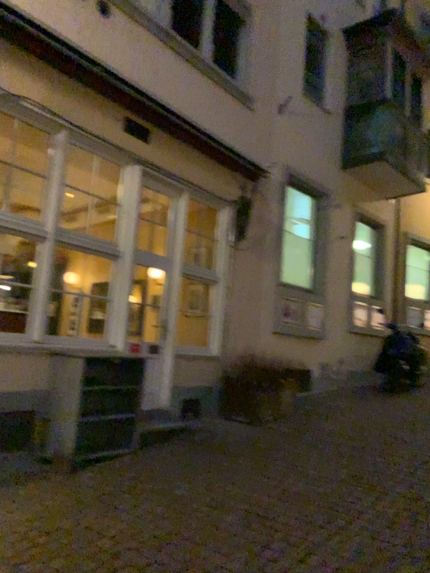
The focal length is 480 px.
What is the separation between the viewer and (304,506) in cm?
328

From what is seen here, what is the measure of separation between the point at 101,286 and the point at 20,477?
1.87 m

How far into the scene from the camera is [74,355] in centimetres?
410

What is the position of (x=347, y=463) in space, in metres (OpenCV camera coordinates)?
(1.15, 1.59, 4.14)

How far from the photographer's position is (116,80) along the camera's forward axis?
4.46m

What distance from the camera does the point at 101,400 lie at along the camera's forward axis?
452 centimetres

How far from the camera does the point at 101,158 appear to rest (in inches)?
190

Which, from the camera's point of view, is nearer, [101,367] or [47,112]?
[47,112]

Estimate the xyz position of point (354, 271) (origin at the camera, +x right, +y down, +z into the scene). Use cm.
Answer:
(122, -8, 418)

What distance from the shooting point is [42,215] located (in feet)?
14.0

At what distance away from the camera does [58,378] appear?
404 centimetres

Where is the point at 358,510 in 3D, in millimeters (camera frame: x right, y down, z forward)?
(978, 1561, 3240)

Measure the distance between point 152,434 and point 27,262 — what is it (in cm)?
206

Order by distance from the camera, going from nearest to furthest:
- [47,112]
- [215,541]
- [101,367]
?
1. [215,541]
2. [47,112]
3. [101,367]

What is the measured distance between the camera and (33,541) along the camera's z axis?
263cm

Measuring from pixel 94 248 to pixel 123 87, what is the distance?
1.55m

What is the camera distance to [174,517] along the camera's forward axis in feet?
9.96

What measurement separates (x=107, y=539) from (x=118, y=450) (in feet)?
5.47

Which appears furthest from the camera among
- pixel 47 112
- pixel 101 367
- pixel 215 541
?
pixel 101 367

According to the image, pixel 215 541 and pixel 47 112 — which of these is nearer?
pixel 215 541

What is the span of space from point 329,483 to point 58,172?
353 centimetres

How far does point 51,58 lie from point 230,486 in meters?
3.82
